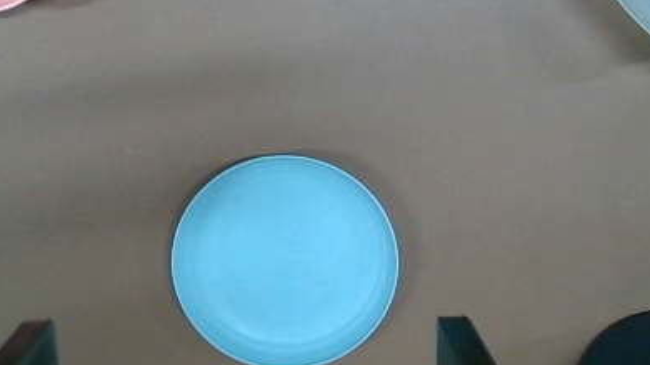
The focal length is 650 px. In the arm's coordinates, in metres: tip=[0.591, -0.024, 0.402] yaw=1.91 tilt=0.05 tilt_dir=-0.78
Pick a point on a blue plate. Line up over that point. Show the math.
Blue plate: pixel (285, 260)
Going straight down, the gripper lands at: (294, 97)
Gap right in the picture ≈ -0.009 m
Gap up in the picture ≈ -0.148 m
Picture right, in the arm's axes = (cos(yaw), sin(yaw)) = (cos(1.91), sin(1.91)) = (-0.333, 0.943)
Picture up, in the arm's axes = (-sin(yaw), cos(yaw)) = (-0.943, -0.333)
Move = gap right × picture right + gap up × picture up = -0.009 × (-0.333, 0.943) + (-0.148) × (-0.943, -0.333) = (0.143, 0.041) m
New position = tip + move = (0.591, -0.024) + (0.143, 0.041) = (0.734, 0.017) m
Length of the move = √(0.143² + 0.041²) = 0.149 m
Lined up before moving (within 0.02 m)? 0.149 ≥ 0.02, so no
